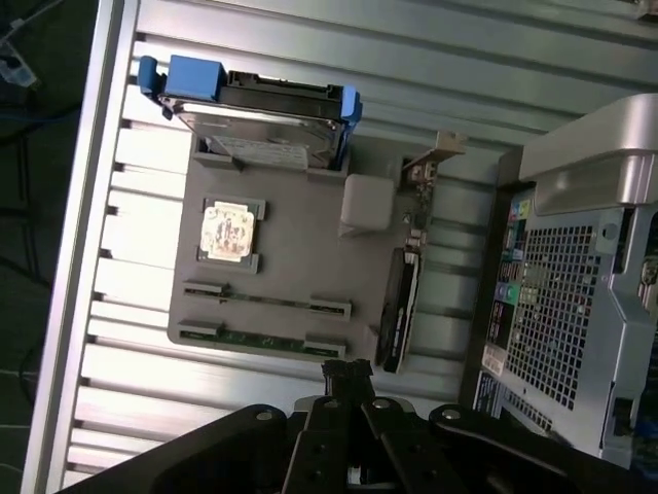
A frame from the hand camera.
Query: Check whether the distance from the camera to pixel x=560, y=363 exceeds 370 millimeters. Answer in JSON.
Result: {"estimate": false}
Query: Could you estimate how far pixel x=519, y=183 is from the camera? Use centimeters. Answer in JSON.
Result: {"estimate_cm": 32.7}
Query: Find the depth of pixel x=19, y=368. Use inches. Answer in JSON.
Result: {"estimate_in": 47.1}
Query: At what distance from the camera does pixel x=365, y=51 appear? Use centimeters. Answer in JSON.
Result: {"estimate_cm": 37.0}
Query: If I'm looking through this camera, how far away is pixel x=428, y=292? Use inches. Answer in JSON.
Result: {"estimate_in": 14.7}
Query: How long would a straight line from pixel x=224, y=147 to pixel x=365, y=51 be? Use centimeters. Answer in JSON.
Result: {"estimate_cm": 17.0}
